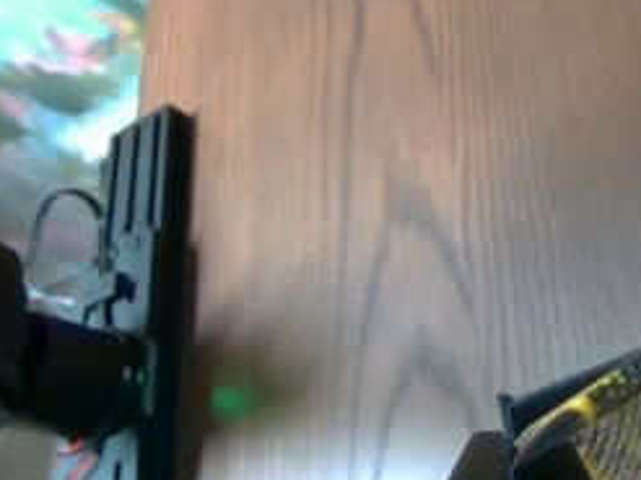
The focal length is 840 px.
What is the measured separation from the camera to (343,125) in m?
0.535

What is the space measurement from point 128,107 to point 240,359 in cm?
119.0

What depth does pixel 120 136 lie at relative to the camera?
65.7cm

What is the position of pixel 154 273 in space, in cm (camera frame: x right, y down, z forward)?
(-9.9, 2.0, 56.0)

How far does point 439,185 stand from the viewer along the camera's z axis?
0.467m

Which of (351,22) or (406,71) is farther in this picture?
(351,22)

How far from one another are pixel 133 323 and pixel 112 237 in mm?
85

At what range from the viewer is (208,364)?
536mm

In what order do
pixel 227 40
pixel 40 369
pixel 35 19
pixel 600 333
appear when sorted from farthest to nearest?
pixel 35 19 > pixel 227 40 > pixel 40 369 > pixel 600 333

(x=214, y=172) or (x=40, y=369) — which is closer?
(x=40, y=369)

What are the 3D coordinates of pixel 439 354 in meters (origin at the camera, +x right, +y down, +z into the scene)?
(0.061, 0.058, 0.428)

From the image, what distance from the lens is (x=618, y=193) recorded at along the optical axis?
1.278ft

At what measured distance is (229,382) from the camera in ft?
1.706

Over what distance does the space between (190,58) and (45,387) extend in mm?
293

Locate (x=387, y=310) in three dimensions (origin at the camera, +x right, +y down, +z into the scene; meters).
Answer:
(0.038, 0.037, 0.460)

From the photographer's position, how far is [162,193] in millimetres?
597

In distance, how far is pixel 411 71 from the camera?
0.514 m

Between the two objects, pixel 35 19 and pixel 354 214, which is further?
pixel 35 19

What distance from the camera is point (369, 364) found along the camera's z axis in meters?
0.455

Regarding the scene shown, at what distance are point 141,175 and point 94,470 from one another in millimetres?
201

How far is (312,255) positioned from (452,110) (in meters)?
0.119

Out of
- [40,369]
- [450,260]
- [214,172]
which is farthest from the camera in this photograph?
[214,172]

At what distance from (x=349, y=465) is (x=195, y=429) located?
4.67 inches
